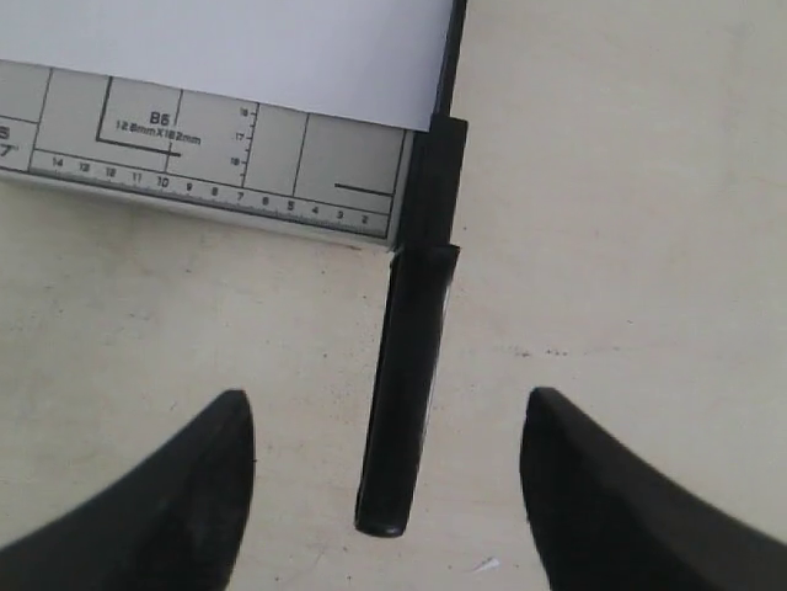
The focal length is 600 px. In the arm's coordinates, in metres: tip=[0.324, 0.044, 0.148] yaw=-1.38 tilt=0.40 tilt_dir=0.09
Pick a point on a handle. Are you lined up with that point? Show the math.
Handle: pixel (406, 369)
Spot straight below the gripper: (367, 353)
Offset right in the picture ≈ 0.010 m
Offset up in the picture ≈ 0.003 m
Picture right, in the arm's axes = (cos(yaw), sin(yaw)) = (cos(-1.38), sin(-1.38)) = (0.190, -0.982)
Picture up, in the arm's axes = (-sin(yaw), cos(yaw)) = (0.982, 0.190)
Move = offset right × picture right + offset up × picture up = 0.010 × (0.190, -0.982) + 0.003 × (0.982, 0.190) = (0.005, -0.009) m
New position = tip + move = (0.324, 0.044) + (0.005, -0.009) = (0.329, 0.035) m
Distance to move = √(0.005² + (-0.009)²) = 0.010 m
Lined up (within 0.02 m)? 0.010 < 0.02, so yes
